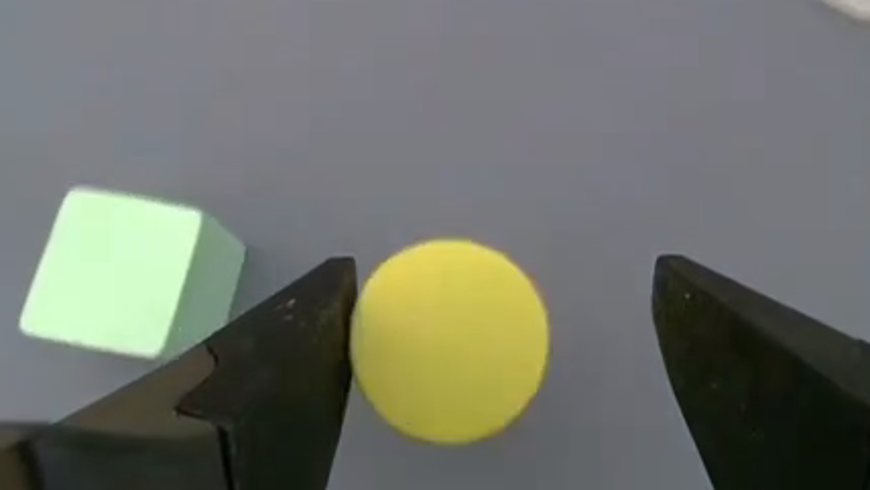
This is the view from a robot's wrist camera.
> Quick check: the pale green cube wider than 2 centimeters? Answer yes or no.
Yes.
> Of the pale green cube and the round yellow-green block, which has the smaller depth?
That would be the round yellow-green block.
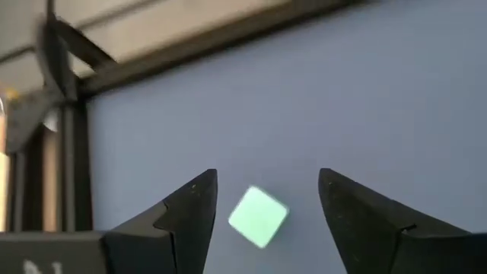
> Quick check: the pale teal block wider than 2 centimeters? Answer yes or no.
Yes.
